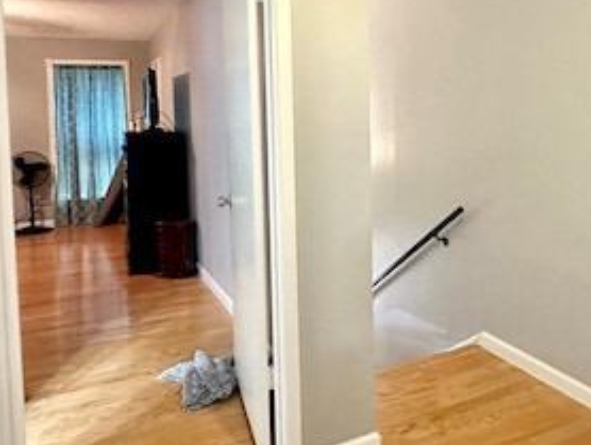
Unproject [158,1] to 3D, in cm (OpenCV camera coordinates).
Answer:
(-115, -197, 444)

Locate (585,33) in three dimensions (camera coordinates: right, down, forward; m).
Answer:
(1.28, -0.83, 1.94)

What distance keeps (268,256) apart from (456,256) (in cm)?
161

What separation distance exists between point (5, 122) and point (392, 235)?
2.78 metres

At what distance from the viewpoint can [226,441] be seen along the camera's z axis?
229cm

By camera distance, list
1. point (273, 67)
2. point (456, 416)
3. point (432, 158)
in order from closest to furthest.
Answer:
point (273, 67), point (456, 416), point (432, 158)

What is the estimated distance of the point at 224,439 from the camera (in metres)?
2.31

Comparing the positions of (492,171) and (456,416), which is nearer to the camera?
(456,416)

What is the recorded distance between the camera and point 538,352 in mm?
2483

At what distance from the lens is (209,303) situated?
13.2 feet

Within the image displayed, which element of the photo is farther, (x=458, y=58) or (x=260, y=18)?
(x=458, y=58)

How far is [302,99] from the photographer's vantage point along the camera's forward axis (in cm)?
176

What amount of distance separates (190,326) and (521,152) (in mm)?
2370

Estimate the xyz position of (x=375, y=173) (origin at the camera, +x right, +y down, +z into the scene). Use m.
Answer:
(0.66, -0.41, 3.90)

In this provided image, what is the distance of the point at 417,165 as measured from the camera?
3.36 m

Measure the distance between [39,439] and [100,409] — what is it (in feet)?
0.83

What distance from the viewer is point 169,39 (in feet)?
17.7

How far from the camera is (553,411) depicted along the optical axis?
221cm

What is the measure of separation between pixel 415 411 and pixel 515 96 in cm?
158

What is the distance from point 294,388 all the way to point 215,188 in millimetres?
2257

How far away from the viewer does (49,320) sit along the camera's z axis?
3.86m

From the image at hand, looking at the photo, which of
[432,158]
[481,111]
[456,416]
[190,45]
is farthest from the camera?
[190,45]

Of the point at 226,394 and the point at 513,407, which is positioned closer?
the point at 513,407
